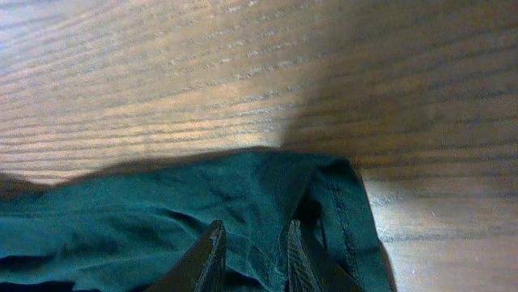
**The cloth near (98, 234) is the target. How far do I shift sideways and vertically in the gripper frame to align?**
108 millimetres to the left, then 58 millimetres down

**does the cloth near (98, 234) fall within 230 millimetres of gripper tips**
yes

